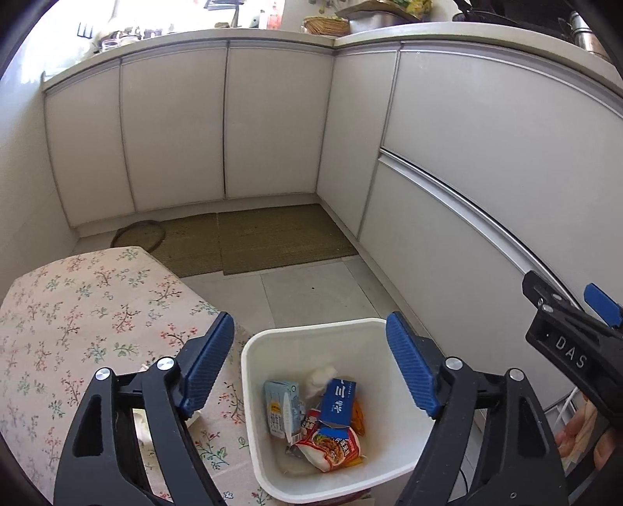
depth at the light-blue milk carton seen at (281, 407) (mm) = 329
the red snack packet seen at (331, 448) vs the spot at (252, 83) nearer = red snack packet seen at (331, 448)
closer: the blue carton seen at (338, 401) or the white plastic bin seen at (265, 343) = white plastic bin
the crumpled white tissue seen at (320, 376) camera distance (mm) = 393
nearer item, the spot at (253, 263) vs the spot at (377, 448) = spot at (377, 448)
